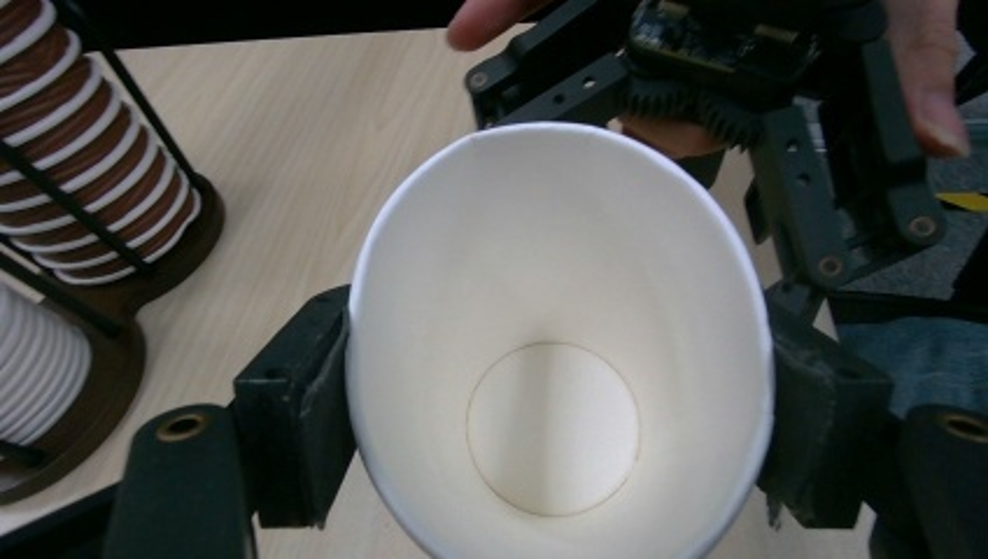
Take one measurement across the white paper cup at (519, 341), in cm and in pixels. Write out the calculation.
True span ≈ 6.3 cm
Opposite edges: (350, 341), (770, 341)
Span in the image = 770 − 350 = 420 px
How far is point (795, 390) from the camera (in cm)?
6.9
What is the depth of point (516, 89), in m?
0.163
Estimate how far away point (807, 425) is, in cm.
6.7
